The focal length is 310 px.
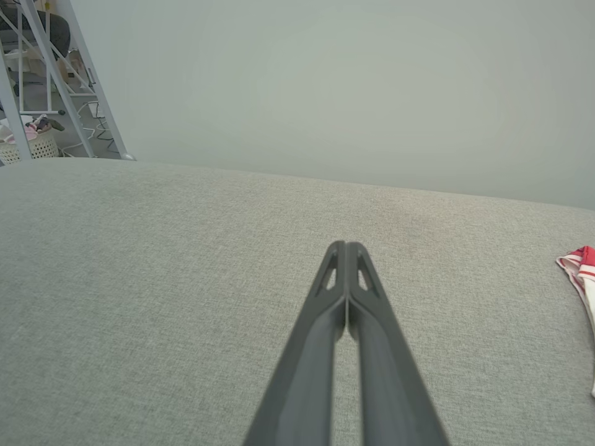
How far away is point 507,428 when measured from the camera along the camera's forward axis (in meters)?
0.177

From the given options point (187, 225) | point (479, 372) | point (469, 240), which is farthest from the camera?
point (187, 225)

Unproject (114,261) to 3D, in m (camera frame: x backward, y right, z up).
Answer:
(-0.324, -0.182, -0.038)

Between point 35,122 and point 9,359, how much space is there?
5.259 feet

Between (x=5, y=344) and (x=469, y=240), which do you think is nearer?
(x=5, y=344)

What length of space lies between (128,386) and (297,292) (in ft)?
0.456

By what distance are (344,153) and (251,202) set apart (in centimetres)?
31.4

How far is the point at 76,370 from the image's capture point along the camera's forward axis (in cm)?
23.8

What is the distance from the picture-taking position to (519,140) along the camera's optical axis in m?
0.510

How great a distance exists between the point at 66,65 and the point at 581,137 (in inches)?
131.89

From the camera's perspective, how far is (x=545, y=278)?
273 mm

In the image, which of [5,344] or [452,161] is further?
[452,161]

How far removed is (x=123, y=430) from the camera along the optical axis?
0.203 m

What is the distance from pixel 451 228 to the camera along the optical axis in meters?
0.347

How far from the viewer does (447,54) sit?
47.5 cm

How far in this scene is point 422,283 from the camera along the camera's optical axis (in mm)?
275

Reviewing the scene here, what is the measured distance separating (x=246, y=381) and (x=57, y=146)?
183.3 centimetres

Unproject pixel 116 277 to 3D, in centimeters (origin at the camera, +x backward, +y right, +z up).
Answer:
(-30.5, -16.9, -5.2)

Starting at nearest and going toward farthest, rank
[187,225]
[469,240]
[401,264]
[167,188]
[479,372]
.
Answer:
[479,372] → [401,264] → [469,240] → [187,225] → [167,188]

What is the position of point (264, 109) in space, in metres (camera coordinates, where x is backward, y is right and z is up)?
(-0.654, -0.070, 0.240)

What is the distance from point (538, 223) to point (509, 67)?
278mm

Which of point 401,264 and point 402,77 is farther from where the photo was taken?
point 402,77

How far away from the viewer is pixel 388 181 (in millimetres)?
646
